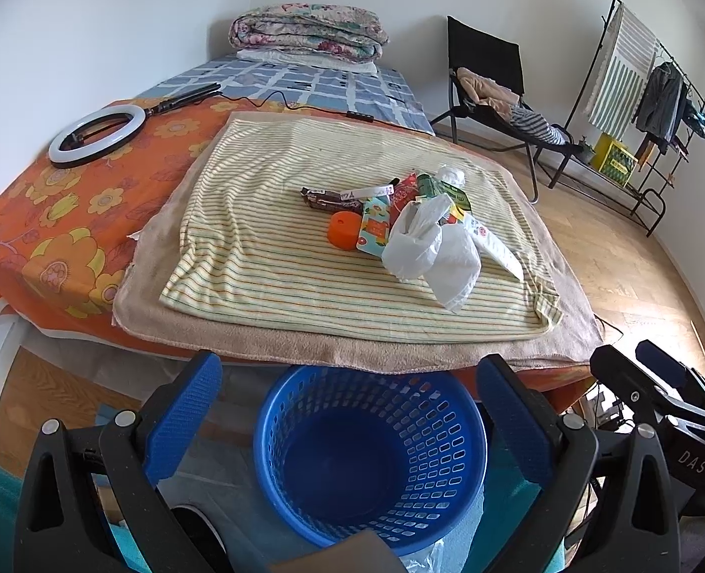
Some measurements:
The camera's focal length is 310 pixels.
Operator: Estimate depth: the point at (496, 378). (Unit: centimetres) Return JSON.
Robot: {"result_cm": 9.8}
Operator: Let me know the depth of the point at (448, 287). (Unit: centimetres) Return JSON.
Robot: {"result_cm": 31.6}
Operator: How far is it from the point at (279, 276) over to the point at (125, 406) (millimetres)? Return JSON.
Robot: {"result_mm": 438}
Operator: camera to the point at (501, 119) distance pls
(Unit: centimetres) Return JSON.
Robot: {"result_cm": 92.0}
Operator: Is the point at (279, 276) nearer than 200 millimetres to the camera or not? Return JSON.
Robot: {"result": false}
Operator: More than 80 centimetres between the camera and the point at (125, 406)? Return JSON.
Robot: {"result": false}
